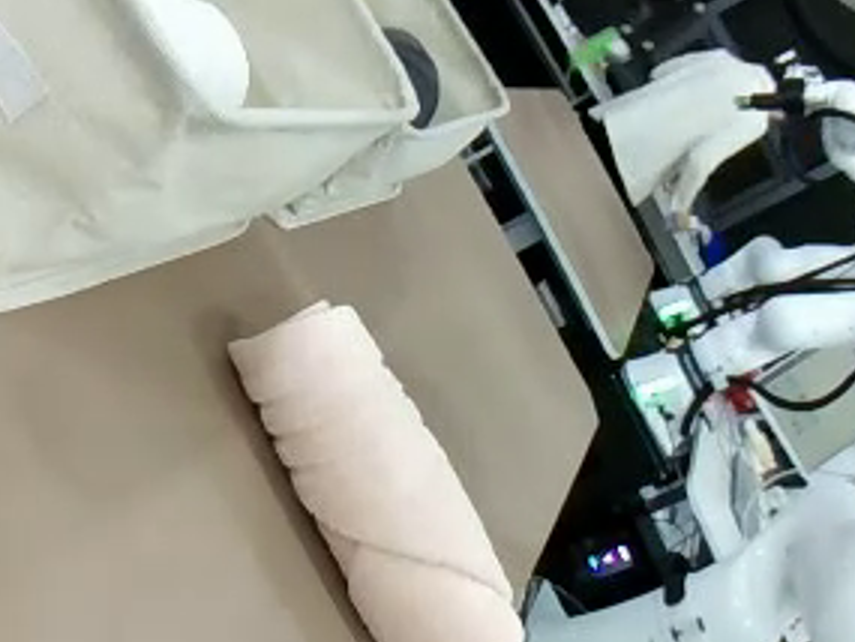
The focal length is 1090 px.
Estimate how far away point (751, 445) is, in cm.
277.4
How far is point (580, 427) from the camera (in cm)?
111.5
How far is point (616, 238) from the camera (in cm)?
246.8
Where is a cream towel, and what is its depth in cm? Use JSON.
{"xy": [388, 499], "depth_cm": 54.4}
